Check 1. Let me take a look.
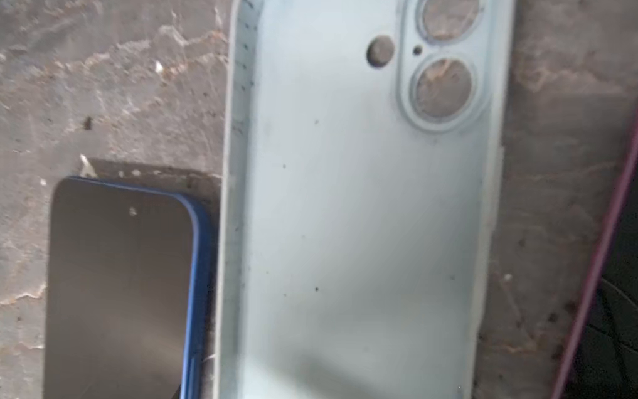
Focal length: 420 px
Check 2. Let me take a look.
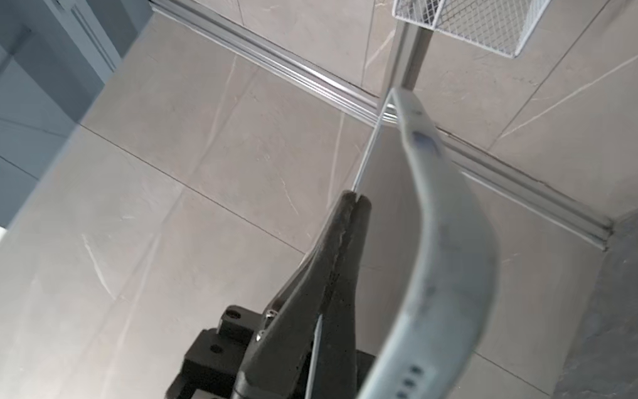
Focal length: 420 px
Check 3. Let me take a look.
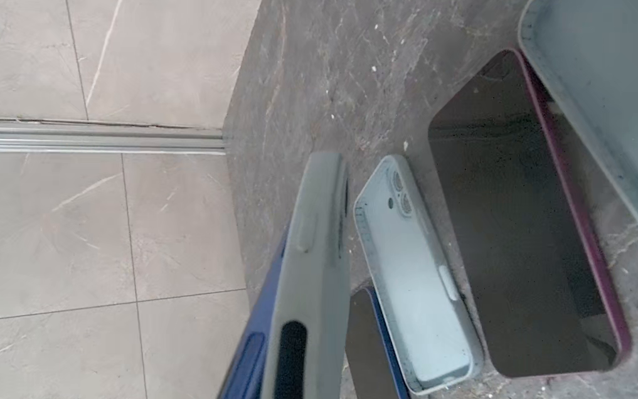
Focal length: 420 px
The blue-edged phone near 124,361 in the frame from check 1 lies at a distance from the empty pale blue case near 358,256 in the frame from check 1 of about 0.093 m.
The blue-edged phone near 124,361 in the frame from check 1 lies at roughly 0.143 m from the camera.
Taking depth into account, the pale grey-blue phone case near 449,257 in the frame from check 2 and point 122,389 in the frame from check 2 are 0.759 m apart.
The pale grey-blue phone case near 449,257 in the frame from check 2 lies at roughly 0.050 m from the camera.
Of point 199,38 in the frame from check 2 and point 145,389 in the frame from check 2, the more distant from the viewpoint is point 199,38 in the frame from check 2.
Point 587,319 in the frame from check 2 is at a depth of 0.607 m.
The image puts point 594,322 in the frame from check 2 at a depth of 0.585 m.
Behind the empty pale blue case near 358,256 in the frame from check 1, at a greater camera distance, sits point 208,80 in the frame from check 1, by 0.026 m.
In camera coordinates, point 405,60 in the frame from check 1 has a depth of 0.118 m.
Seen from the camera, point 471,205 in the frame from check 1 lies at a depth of 0.108 m.
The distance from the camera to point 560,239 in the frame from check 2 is 0.755 m.
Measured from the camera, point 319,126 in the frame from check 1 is 0.126 m away.
